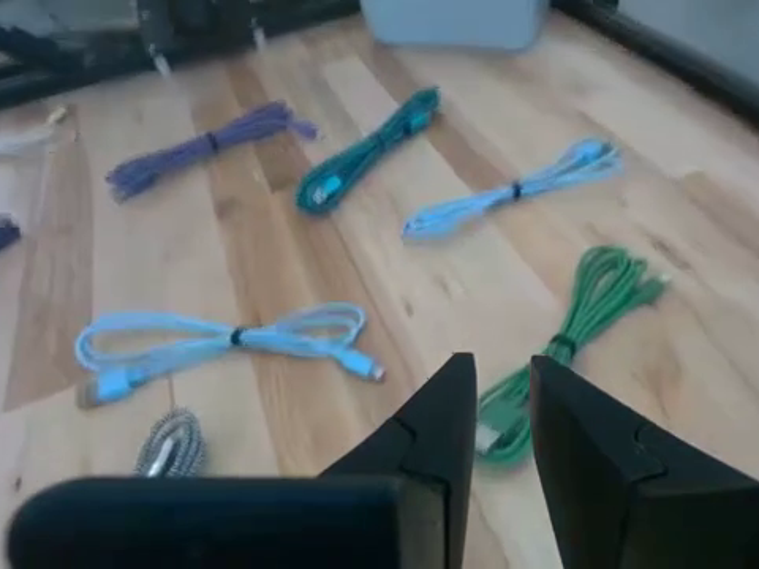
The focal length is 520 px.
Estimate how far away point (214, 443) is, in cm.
26.3
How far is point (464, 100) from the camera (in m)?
0.47
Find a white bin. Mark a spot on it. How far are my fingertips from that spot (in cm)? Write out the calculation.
Where the fingertips would meet: pixel (504, 375), depth ≈ 10.9 cm
White bin: pixel (497, 24), depth ≈ 49.6 cm
Ahead = object depth - fingertip depth = 49.6 - 10.9 = 38.7 cm
Right of the fingertips ≈ 3.1 cm
Down from the fingertips ≈ -27.2 cm
Total distance = √(ahead² + right² + down²) = √(38.7² + 3.1² + (-27.2)²) = 47.4 cm
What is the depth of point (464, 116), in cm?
44.9
